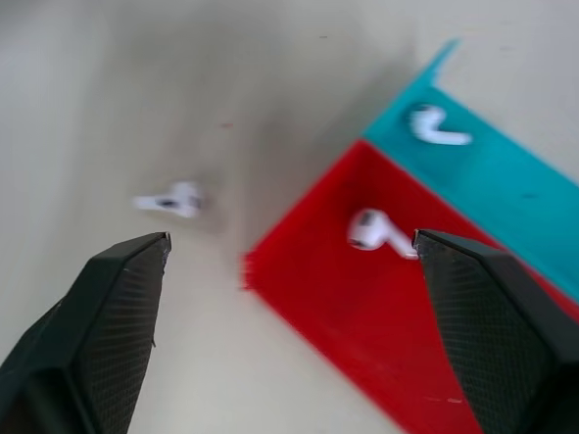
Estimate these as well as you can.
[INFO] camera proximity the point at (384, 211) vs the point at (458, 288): The point at (458, 288)
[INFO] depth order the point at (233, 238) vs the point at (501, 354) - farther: The point at (233, 238)
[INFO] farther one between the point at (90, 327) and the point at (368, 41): The point at (368, 41)
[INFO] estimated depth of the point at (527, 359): 6.1 centimetres
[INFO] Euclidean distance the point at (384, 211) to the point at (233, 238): 7.7 centimetres
